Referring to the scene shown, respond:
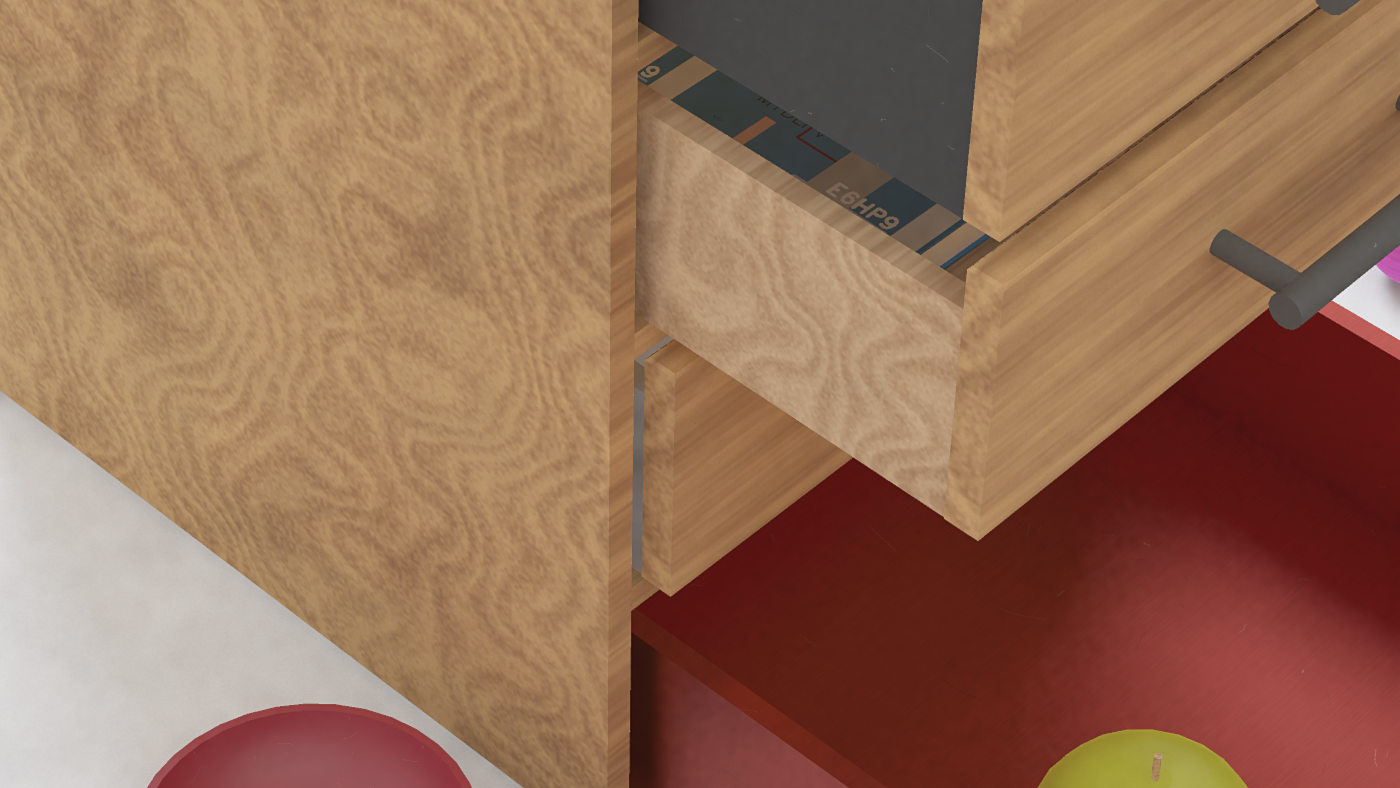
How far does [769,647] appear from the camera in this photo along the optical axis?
126.7 cm

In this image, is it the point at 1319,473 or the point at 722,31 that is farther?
the point at 1319,473

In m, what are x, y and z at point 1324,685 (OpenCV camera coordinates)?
(0.207, 0.097, 1.260)

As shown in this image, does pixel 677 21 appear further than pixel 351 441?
No

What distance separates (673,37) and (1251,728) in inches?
14.62

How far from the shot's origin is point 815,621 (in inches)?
50.23

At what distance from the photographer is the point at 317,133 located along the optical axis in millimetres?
1118

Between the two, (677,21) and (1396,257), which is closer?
(677,21)

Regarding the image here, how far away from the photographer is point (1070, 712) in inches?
49.18

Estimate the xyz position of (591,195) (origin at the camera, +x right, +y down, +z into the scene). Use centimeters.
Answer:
(-2.9, -5.4, 103.3)

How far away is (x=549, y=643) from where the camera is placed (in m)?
1.177

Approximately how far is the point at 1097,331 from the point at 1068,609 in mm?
292

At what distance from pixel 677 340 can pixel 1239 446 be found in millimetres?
335

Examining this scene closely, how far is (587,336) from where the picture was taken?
42.15 inches

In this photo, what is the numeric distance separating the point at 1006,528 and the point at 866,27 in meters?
0.399

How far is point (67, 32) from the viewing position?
1.194m

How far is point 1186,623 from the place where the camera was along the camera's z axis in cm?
127.9

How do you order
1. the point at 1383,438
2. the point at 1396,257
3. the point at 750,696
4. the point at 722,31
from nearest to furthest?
1. the point at 722,31
2. the point at 750,696
3. the point at 1383,438
4. the point at 1396,257

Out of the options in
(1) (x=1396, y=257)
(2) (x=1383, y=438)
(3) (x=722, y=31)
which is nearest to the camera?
(3) (x=722, y=31)

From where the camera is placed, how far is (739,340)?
1049 mm

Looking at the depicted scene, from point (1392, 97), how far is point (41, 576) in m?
0.502

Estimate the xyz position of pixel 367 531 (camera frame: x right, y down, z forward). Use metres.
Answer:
(-0.107, 0.044, 1.223)

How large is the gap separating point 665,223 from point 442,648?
0.236 meters
